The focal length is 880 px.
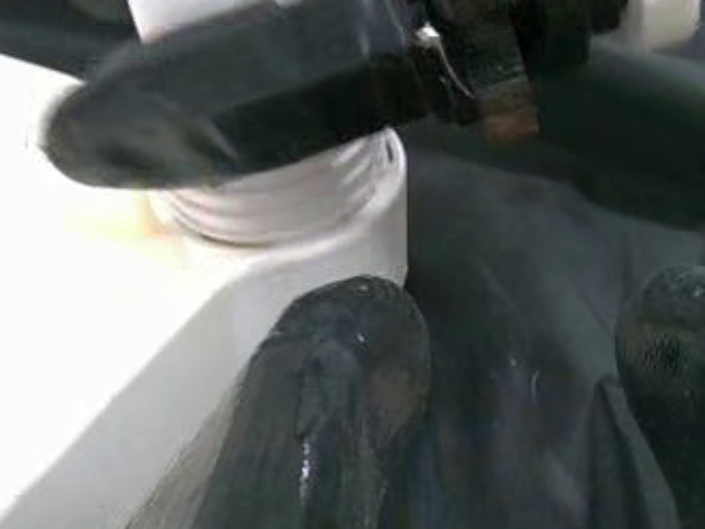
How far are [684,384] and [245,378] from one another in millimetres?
39

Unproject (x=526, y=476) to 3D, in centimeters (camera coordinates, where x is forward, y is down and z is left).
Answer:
(17.4, 4.3, -3.6)

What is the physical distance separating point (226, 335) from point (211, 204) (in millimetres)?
26

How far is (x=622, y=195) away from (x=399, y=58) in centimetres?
12.5

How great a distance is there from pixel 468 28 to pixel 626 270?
0.104 metres

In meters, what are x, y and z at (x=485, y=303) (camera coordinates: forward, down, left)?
(0.208, 0.010, -0.033)

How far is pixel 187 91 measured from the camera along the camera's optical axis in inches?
5.11

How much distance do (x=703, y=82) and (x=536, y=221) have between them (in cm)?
6.1

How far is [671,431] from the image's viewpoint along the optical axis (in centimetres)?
7.9

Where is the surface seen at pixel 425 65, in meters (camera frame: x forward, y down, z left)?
(0.130, -0.030, -0.011)

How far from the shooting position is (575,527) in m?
0.165

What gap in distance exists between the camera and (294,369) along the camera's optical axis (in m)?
0.073

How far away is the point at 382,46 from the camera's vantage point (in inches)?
4.96

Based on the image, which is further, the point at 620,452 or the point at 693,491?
the point at 620,452

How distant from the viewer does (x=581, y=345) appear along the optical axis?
19.6 centimetres

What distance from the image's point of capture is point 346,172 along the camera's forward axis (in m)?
0.158

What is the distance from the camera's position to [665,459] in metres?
0.081

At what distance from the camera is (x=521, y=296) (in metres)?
0.209

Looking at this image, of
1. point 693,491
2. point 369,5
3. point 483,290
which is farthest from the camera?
point 483,290

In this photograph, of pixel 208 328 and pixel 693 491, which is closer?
pixel 693 491

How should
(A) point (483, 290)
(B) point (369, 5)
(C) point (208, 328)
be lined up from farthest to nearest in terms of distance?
1. (A) point (483, 290)
2. (C) point (208, 328)
3. (B) point (369, 5)

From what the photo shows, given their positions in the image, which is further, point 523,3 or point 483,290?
point 483,290

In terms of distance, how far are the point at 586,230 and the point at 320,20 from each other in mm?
121
